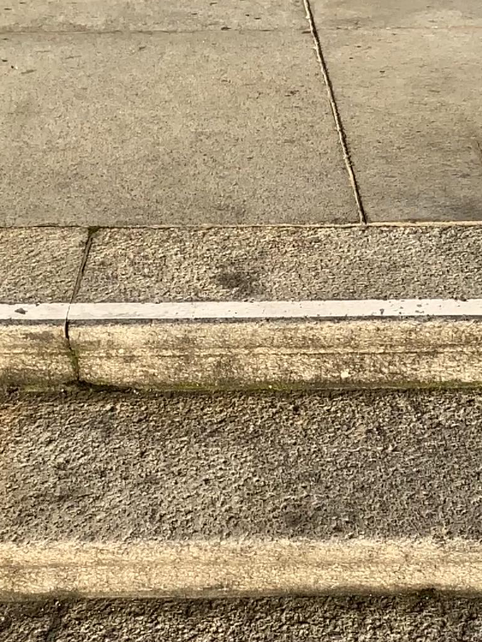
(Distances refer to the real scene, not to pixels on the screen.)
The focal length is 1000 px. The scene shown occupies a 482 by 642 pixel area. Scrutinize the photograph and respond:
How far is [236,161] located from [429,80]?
0.72 m

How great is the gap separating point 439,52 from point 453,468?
1632 mm

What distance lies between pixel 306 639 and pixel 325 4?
7.86 feet

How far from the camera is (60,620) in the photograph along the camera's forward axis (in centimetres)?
133

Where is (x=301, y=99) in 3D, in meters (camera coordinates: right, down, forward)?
(0.14, -0.51, 2.35)

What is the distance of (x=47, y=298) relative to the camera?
4.97ft

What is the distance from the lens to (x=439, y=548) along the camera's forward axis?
130 centimetres

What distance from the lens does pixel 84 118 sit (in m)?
2.26

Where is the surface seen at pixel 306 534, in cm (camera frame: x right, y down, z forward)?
(9, 28, 130)

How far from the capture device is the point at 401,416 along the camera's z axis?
1.48 m

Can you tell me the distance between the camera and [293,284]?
1.55m

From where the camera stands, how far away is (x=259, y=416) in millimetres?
1487

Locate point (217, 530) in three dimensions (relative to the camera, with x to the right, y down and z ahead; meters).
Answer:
(-0.03, 0.27, 1.30)

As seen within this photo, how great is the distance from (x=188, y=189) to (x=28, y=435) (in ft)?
2.07

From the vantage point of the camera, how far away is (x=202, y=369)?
153 centimetres

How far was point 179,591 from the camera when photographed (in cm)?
136
